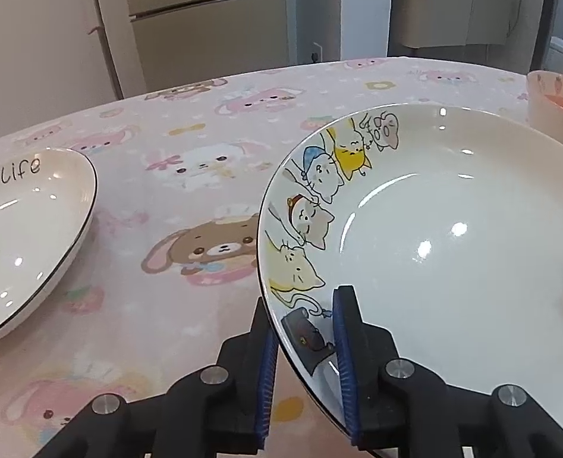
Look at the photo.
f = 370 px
Query: What distance separates pixel (24, 413) from the camera? Tell me briefly.
Result: 13.9 cm or so.
Query: Which one is farther, camera-wise: pixel (19, 295) or pixel (9, 100)? Answer in a sentence.
Result: It's pixel (9, 100).
Query: Tell me: pixel (541, 156) or pixel (236, 366), which is nearer the camera? Answer in a sentence.
Result: Pixel (236, 366) is nearer.
Query: How much further from the lens than pixel (330, 247) is pixel (262, 17)? Tell me briefly.
Result: Around 91.9 cm, I think.
Query: How far from pixel (19, 295) is pixel (24, 413)? Answer in a sentence.
Result: It's about 8.5 cm.
